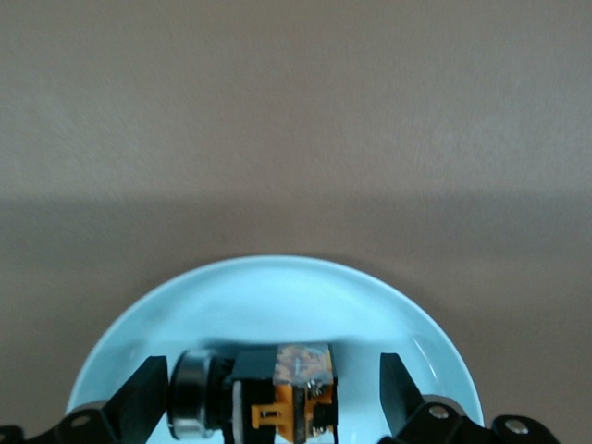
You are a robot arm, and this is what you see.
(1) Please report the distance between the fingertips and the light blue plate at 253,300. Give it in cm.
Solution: 3.0 cm in a straight line.
